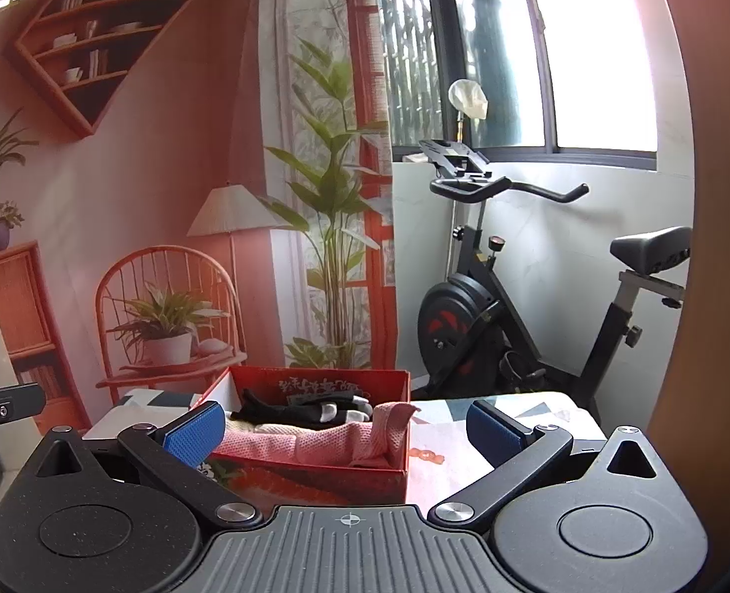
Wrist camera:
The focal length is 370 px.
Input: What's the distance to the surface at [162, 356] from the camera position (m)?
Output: Roughly 0.932 metres.
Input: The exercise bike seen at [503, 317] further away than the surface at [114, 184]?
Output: yes
